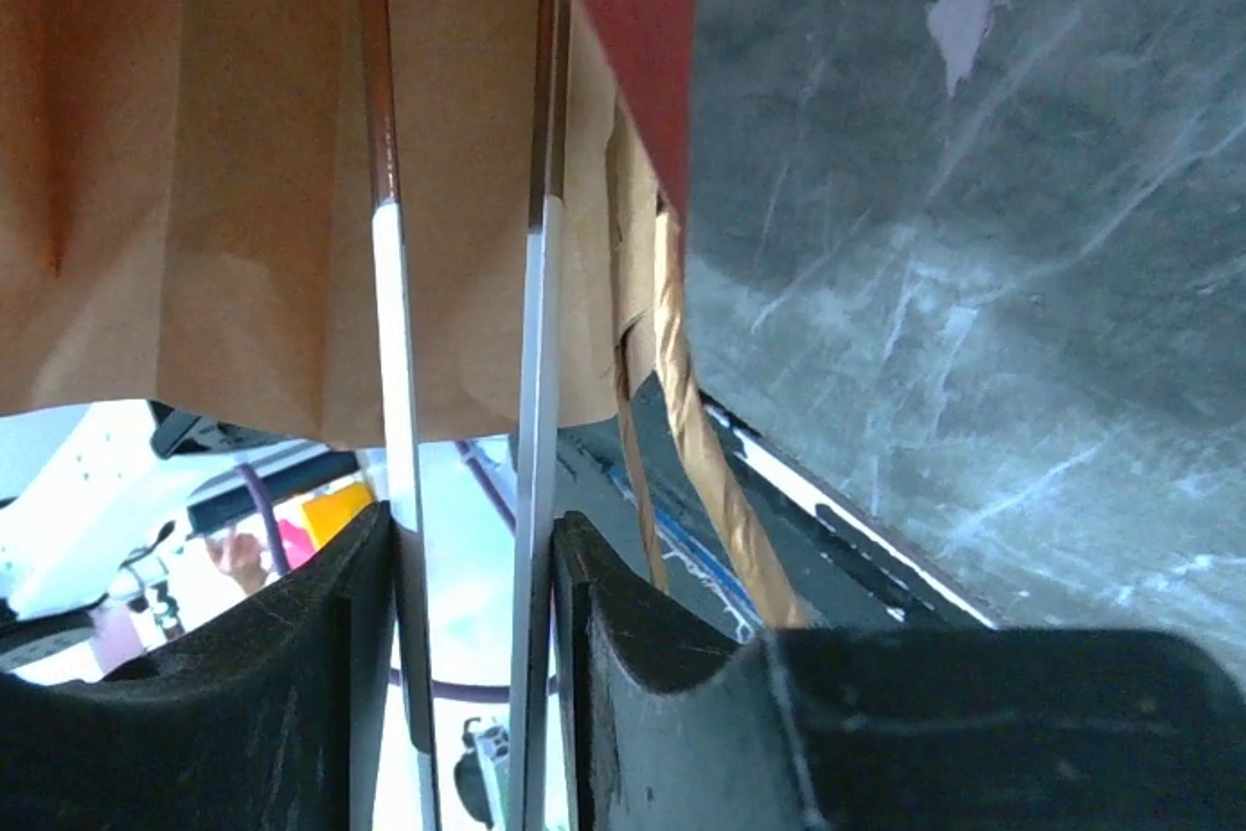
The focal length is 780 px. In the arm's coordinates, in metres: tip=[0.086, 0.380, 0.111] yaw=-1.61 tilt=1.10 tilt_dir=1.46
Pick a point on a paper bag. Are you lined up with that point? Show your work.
Paper bag: pixel (54, 178)
Going straight down, the gripper lands at: (871, 365)
Error right in the image: about -0.102 m
Error up in the image: about 0.036 m
Image right, in the arm's axes = (cos(yaw), sin(yaw)) = (cos(-1.61), sin(-1.61)) = (-0.039, -0.999)
Image up, in the arm's axes = (-sin(yaw), cos(yaw)) = (0.999, -0.039)
Move = error right * image right + error up * image up = -0.102 * (-0.039, -0.999) + 0.036 * (0.999, -0.039) = (0.040, 0.100) m
Goal = tip + move = (0.086, 0.380) + (0.040, 0.100) = (0.126, 0.480) m
Distance to move = sqrt(0.040^2 + 0.100^2) = 0.108 m
Lined up (within 0.02 m)? 0.108 >= 0.02, so no
